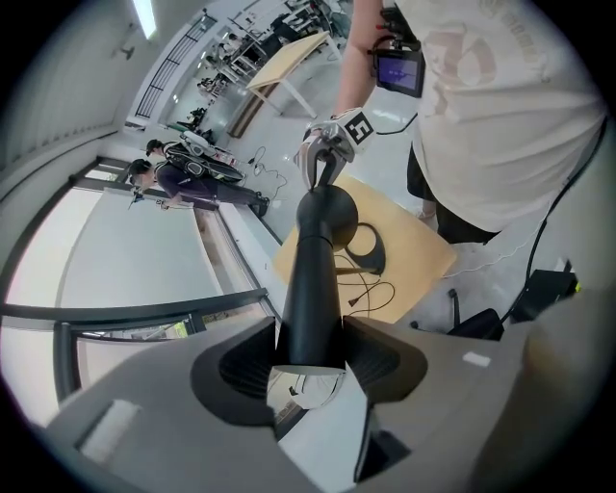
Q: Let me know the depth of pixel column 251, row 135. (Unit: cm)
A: roughly 249.4 cm
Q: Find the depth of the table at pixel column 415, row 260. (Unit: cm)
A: roughly 43.6 cm
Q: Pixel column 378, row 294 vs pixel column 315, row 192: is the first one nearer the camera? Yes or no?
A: no
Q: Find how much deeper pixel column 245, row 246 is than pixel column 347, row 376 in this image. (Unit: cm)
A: roughly 83.7 cm
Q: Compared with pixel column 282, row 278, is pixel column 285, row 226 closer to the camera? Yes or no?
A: no
